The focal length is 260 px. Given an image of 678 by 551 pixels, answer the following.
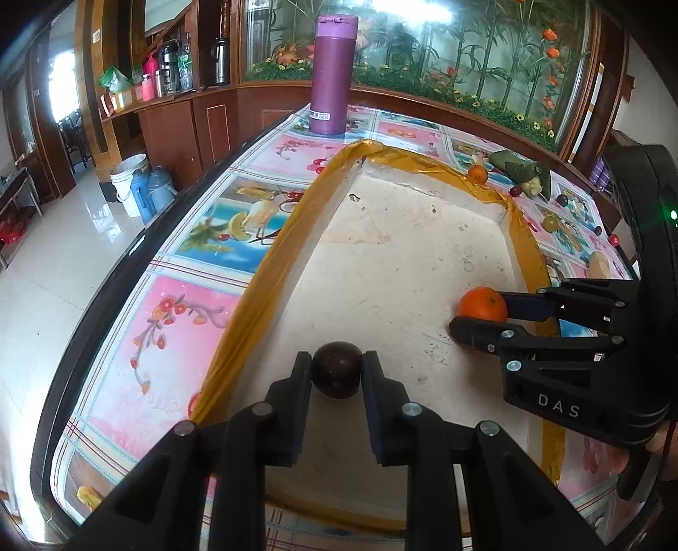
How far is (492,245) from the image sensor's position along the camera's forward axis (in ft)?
0.742

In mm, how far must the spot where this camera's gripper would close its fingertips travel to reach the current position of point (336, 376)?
18

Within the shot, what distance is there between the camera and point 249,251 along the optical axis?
0.194 meters

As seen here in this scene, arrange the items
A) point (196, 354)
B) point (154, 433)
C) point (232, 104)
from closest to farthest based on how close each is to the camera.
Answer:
1. point (154, 433)
2. point (196, 354)
3. point (232, 104)

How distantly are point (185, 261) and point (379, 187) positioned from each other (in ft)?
0.661

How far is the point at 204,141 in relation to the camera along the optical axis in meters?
1.087

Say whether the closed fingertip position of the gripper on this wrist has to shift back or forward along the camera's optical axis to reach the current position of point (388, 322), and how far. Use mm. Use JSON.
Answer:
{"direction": "forward", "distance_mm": 33}

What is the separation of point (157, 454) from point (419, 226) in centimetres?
24.4

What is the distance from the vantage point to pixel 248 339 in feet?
0.383

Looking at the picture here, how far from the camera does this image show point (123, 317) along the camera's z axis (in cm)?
14.5

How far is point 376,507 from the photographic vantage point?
0.096 meters

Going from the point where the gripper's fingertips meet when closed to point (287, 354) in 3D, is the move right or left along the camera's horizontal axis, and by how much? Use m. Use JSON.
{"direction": "left", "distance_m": 0.026}

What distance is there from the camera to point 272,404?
0.078 meters

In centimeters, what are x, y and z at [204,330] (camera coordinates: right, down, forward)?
(-8.2, 2.4, 14.9)

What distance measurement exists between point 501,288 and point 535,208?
0.259m

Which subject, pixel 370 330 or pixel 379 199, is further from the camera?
pixel 379 199

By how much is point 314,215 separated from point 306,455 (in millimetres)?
149

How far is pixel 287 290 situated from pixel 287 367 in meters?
0.048

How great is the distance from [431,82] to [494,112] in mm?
353

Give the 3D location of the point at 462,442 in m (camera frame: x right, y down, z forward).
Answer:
(0.039, 0.046, 0.063)

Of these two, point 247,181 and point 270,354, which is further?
point 247,181

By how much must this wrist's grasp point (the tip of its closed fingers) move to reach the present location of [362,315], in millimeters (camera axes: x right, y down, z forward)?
(18, -20, 34)

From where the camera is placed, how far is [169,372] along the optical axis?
0.422 feet

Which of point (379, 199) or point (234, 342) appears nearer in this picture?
point (234, 342)

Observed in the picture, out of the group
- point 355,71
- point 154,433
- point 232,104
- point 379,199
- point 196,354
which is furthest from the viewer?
point 232,104

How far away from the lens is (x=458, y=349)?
155mm

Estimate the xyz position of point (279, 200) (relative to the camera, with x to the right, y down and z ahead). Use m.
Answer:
(-0.054, -0.089, 0.240)
